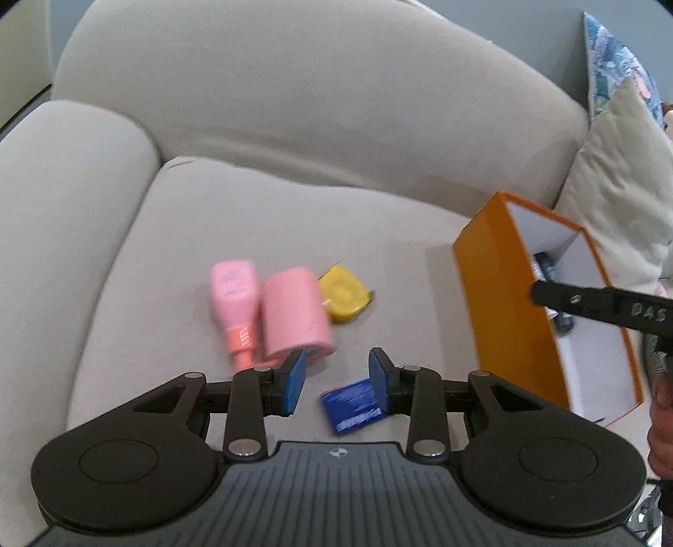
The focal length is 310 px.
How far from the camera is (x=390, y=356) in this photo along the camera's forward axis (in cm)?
30.8

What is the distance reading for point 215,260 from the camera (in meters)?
0.312

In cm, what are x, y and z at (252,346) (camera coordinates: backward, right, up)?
(-25.1, -7.2, -5.3)

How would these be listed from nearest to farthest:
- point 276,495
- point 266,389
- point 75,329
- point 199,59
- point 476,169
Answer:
point 276,495 < point 266,389 < point 75,329 < point 199,59 < point 476,169

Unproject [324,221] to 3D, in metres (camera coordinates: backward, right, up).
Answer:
(-0.382, -0.019, 0.076)

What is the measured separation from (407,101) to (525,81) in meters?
0.215

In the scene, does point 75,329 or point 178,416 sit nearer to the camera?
point 178,416

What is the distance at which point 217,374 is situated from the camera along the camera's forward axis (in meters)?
0.254

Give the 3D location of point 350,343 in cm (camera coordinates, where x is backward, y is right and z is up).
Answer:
(-30.3, 1.1, -5.9)

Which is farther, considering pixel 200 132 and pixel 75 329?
pixel 200 132

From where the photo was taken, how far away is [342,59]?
33.8cm

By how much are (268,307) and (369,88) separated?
0.318m

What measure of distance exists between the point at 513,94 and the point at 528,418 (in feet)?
1.649

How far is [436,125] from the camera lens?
15.71 inches

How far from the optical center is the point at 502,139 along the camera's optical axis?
0.412 metres

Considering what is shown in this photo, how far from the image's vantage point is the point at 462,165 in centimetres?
43.9

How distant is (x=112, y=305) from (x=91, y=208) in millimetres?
127

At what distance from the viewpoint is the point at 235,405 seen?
7.7cm

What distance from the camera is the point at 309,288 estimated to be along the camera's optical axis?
0.853ft

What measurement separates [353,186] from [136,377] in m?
0.377

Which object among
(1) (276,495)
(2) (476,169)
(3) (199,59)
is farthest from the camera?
(2) (476,169)

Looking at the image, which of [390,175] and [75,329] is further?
[390,175]

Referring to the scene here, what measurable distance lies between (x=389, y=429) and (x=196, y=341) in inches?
7.68
